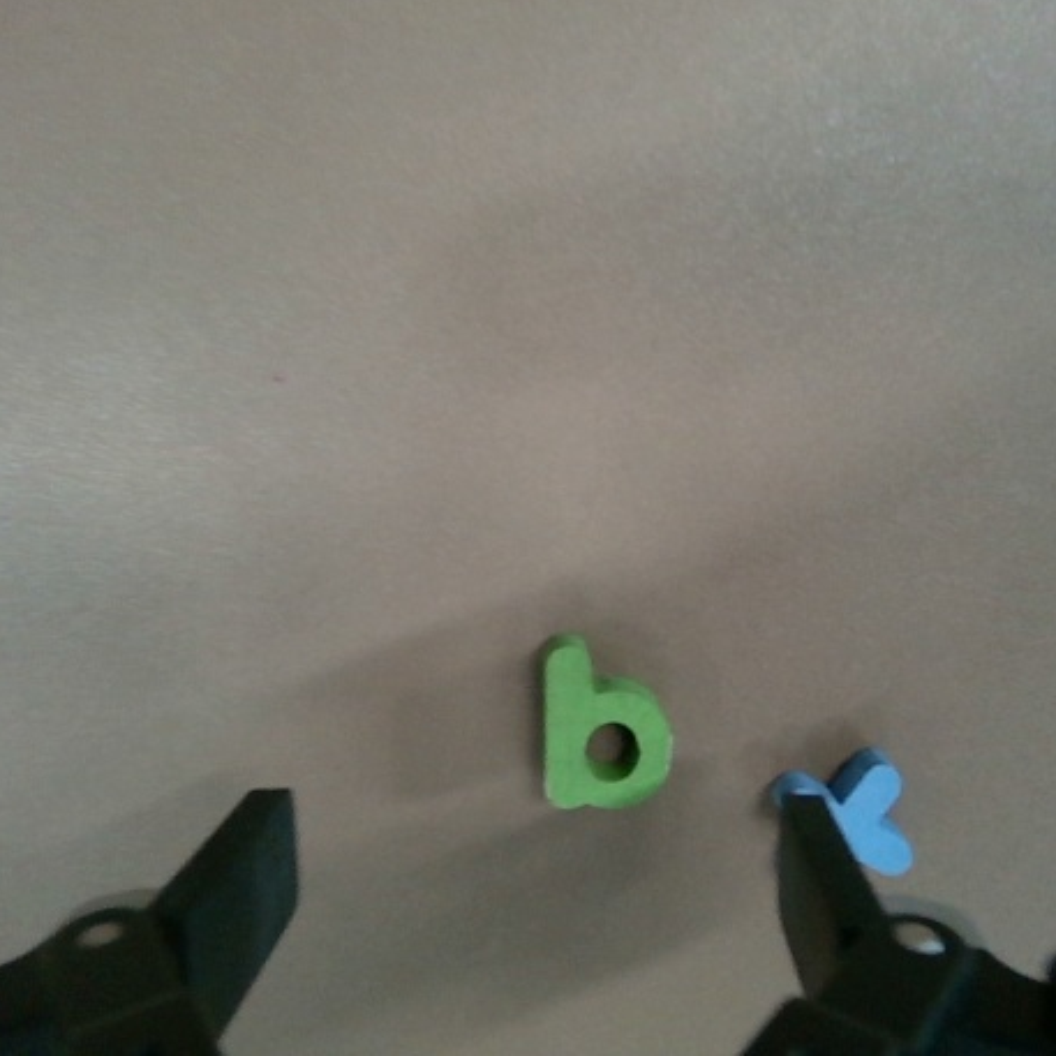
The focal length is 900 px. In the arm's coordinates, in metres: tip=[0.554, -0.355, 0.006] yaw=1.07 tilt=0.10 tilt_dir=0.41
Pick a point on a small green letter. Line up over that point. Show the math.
Small green letter: at (581, 703)
Going straight down, the gripper lands at: (534, 814)
Offset right in the image ≈ 0.010 m
Offset up in the image ≈ 0.026 m
Image right, in the arm's axes = (cos(yaw), sin(yaw)) = (cos(1.07), sin(1.07)) = (0.480, 0.877)
Image up, in the arm's axes = (-sin(yaw), cos(yaw)) = (-0.877, 0.480)
Move = offset right * image right + offset up * image up = 0.010 * (0.480, 0.877) + 0.026 * (-0.877, 0.480) = (-0.018, 0.021) m
New position = tip + move = (0.554, -0.355) + (-0.018, 0.021) = (0.536, -0.334) m
Distance to move = sqrt((-0.018)^2 + 0.021^2) = 0.028 m
Lined up to begin with (within 0.02 m)? 0.028 >= 0.02, so no
